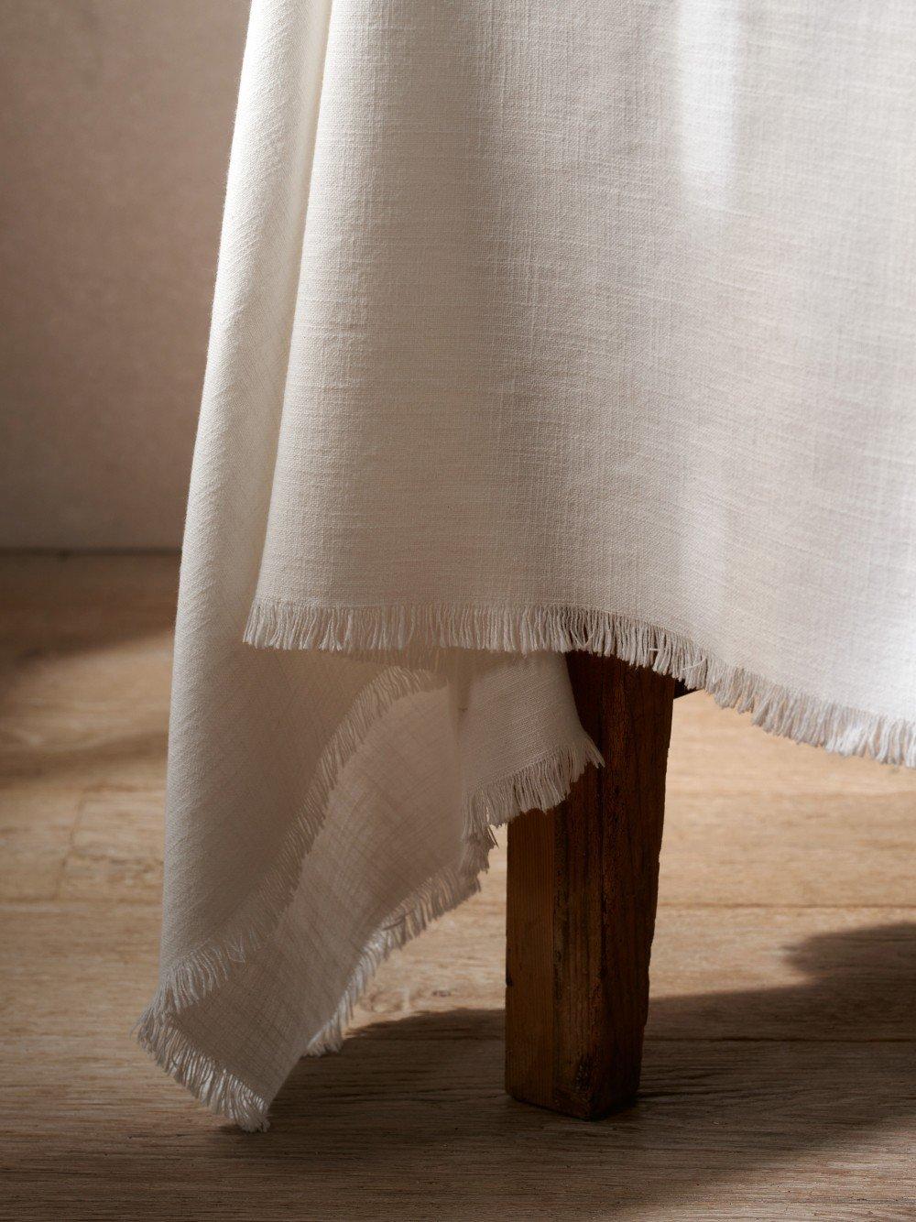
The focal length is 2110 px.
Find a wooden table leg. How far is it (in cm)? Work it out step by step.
Position in the image: (590, 903)
Endpoints: (557, 1108), (623, 665)
Size in pixels = sqrt((623 - 557)^2 + (1108 - 665)^2) = 448 px
Physical size ≈ 25.0 cm
Depth = focal length * physical size / size in pixels = 2110 * 25.0 / 448 = 117.7 cm
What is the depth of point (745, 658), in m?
1.00
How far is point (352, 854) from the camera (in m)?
1.21
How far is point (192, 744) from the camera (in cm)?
109.7
